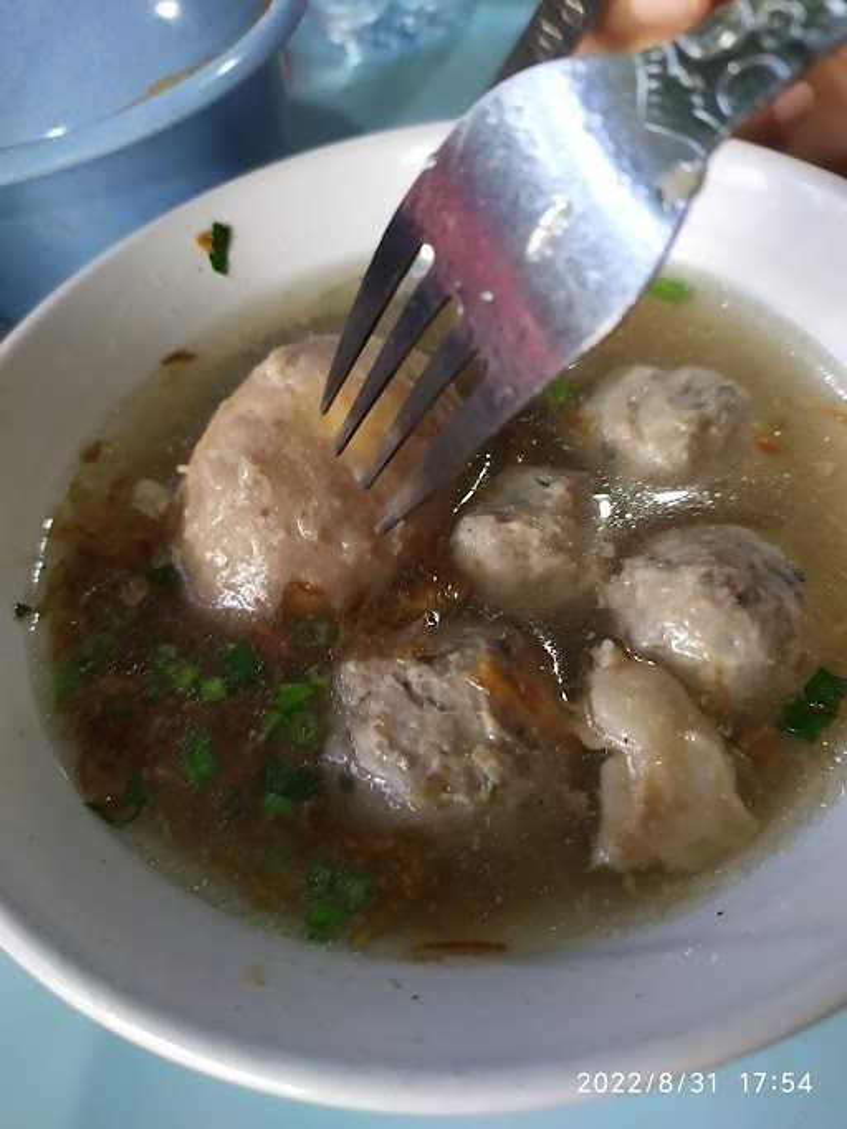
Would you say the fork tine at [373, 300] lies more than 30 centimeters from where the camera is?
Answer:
No.
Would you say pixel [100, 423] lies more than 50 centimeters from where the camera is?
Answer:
No.
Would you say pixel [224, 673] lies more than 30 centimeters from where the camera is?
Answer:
No.
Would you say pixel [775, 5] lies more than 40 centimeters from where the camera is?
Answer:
No.
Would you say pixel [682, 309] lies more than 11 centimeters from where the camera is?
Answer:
Yes.
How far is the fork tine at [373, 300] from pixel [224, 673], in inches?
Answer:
Approximately 2.3 inches.
